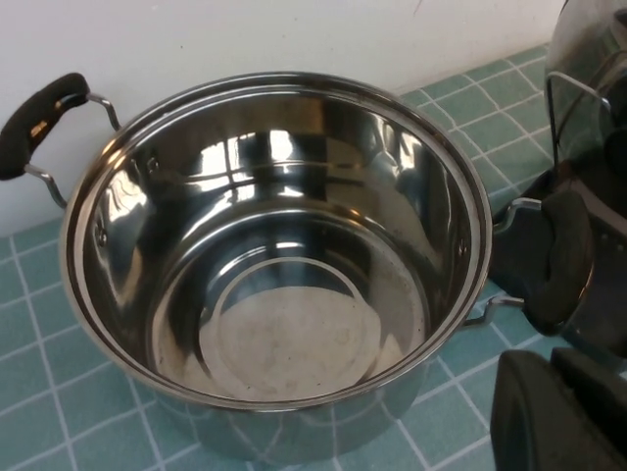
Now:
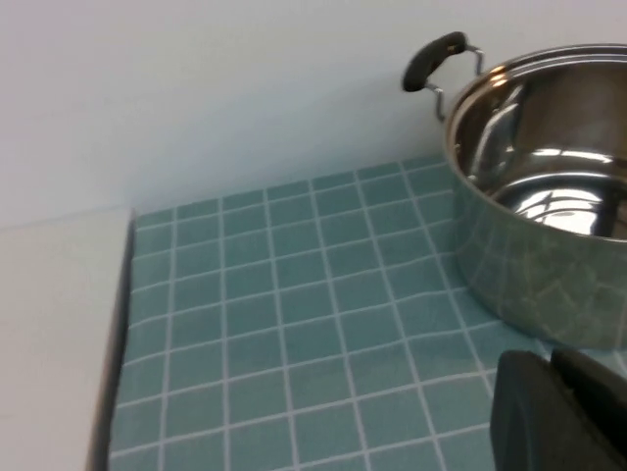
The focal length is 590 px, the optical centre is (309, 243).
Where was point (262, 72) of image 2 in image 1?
out of view
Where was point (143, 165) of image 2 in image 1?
out of view
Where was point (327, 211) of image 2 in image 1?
out of view
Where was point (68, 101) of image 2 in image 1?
out of view
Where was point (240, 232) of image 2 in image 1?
out of view
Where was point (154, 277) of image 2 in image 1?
out of view
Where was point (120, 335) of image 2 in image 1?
out of view
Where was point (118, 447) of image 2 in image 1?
out of view
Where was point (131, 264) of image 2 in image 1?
out of view
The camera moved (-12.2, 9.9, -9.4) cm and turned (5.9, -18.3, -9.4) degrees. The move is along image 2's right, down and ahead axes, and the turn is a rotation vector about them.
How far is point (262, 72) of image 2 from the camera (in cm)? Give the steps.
In image 1: out of view, so can't triangulate
Depth by eye ≈ 56.4 cm
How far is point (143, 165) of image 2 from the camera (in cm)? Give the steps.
In image 1: out of view, so can't triangulate
Depth by eye ≈ 62.5 cm
